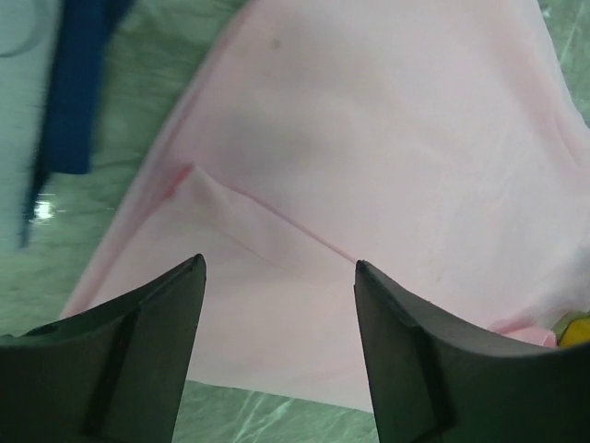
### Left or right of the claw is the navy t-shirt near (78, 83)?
left

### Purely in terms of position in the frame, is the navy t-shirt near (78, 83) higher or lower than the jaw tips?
Higher

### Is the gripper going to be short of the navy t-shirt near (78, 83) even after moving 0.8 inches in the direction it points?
Yes

